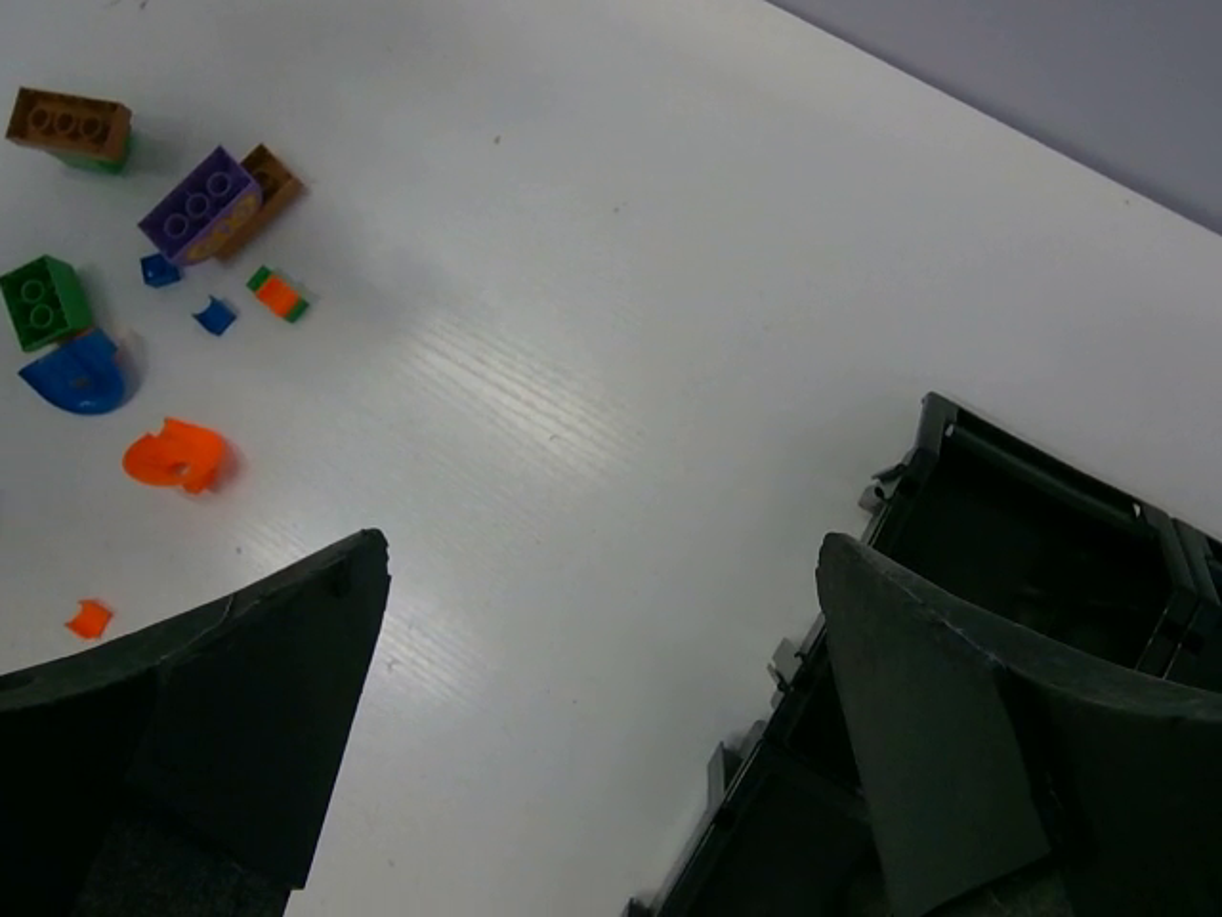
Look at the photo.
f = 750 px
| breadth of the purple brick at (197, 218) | 3.8 centimeters |
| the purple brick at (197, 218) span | 6.2 centimeters |
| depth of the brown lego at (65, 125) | 42.1 centimeters |
